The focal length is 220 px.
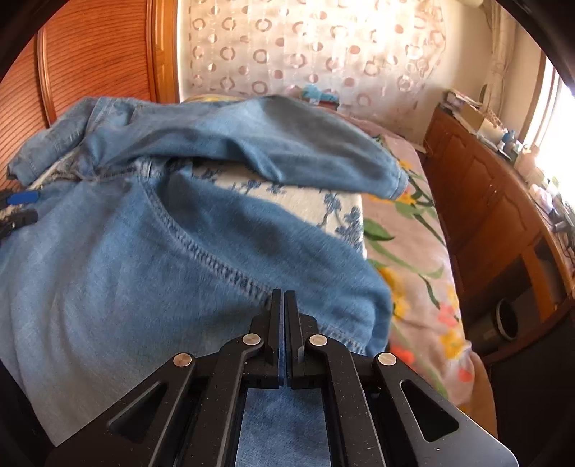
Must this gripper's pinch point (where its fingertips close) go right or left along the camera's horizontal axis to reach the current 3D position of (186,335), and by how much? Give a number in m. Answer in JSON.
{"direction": "left", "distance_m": 0.054}

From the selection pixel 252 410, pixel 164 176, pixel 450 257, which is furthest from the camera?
pixel 450 257

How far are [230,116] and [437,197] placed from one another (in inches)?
65.92

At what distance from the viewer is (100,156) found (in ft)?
0.684

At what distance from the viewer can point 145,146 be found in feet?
0.556

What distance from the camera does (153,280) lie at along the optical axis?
12.6 centimetres

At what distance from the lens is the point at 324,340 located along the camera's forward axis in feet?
0.250

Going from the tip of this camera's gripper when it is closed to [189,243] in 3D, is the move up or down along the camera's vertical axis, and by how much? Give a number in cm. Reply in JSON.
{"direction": "up", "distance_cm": 3.3}

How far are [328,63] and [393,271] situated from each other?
1.796 m

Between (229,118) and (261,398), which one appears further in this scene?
(229,118)

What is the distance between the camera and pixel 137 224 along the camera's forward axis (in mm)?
146

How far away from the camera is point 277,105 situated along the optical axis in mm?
281

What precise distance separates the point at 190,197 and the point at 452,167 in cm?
168.3

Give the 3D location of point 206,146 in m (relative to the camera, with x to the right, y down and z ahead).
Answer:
(-0.071, -0.086, 0.186)

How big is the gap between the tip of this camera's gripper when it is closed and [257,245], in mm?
41

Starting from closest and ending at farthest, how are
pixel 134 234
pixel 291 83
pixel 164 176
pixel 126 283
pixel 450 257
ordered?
1. pixel 126 283
2. pixel 134 234
3. pixel 164 176
4. pixel 450 257
5. pixel 291 83

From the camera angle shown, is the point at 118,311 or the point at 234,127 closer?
the point at 118,311

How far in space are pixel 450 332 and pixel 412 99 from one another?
1862 millimetres

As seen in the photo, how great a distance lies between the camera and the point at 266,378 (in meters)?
0.063

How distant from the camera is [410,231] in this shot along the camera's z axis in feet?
1.902

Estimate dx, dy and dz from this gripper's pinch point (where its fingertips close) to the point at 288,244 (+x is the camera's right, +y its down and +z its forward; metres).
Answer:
(0.003, -0.032, 0.017)

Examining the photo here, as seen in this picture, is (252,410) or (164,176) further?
(164,176)

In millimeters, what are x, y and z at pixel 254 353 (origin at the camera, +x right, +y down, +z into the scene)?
(-10, 42, 72)

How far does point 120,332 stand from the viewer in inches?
3.88

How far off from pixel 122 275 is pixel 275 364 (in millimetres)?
120

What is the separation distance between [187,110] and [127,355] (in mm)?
361

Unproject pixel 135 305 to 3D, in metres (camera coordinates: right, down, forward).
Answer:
(-0.091, 0.042, 0.111)
